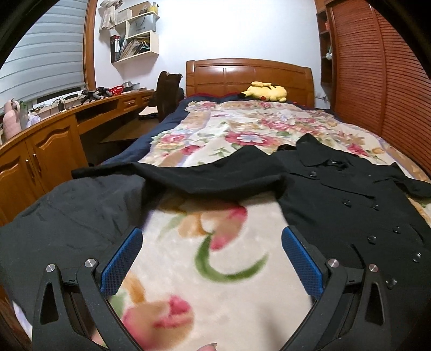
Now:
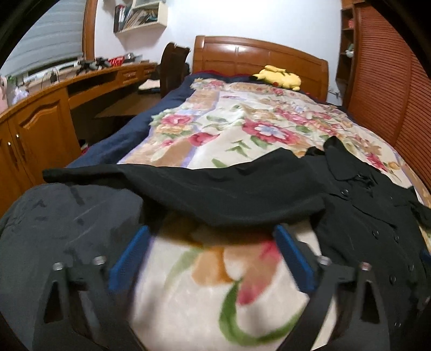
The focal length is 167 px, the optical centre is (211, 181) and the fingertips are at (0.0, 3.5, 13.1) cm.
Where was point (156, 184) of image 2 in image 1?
[156, 172]
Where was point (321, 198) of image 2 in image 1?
[279, 175]
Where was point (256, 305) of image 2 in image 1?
[225, 250]
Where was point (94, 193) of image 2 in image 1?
[112, 179]
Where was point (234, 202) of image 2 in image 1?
[211, 182]
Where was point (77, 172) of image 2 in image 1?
[99, 168]
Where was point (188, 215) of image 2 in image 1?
[178, 193]
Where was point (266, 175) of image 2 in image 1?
[234, 164]
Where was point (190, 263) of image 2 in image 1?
[177, 224]
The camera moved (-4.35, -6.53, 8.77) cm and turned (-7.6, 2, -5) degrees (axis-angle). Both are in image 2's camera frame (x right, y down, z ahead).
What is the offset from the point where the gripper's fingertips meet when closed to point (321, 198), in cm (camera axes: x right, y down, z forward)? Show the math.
In image 1: (279, 175)
Lens distortion: too large to triangulate
Depth ≈ 20.2 cm
Right of the camera ≈ 15.9 cm
Down from the camera ≈ 2.4 cm
From the fingertips = (right, down, depth) − fingertips = (15.9, 2.4, 20.2) − (0.0, 3.5, 13.1) = (15.9, -1.1, 7.1) cm
Would the fingertips close on that exact spot? no
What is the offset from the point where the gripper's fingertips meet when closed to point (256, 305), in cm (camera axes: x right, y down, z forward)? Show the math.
In image 1: (225, 250)
Lens distortion: too large to triangulate
Depth ≈ 13.6 cm
Right of the camera ≈ 4.8 cm
Down from the camera ≈ 13.1 cm
From the fingertips = (right, down, depth) − fingertips = (4.8, 13.1, 13.6) − (0.0, 3.5, 13.1) = (4.8, 9.6, 0.5) cm
Would the fingertips close on that exact spot? no
